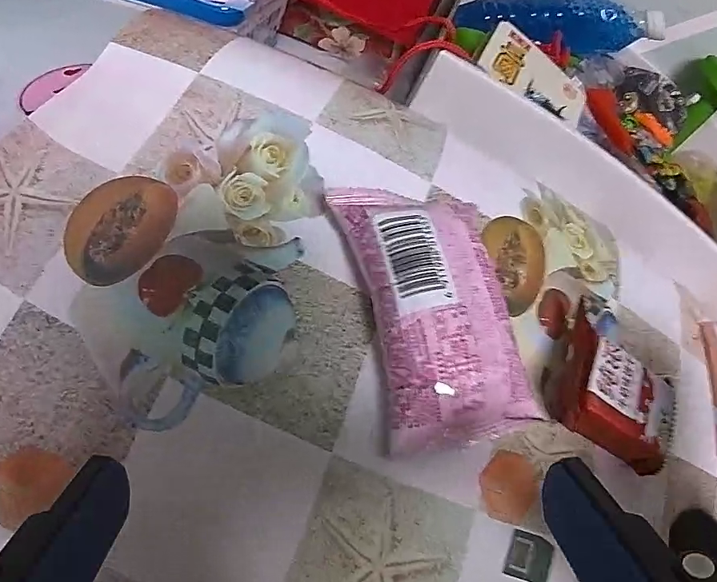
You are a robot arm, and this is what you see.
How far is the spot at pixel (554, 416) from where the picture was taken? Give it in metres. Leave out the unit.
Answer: 0.203
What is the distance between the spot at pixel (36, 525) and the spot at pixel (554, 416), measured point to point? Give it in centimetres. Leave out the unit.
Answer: 20.0
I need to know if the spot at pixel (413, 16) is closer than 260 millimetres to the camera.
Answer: No.
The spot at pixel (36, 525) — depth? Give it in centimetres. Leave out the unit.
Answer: 6.7
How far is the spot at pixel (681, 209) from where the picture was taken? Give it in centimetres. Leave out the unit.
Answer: 40.8
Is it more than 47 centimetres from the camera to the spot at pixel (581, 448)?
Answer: No.
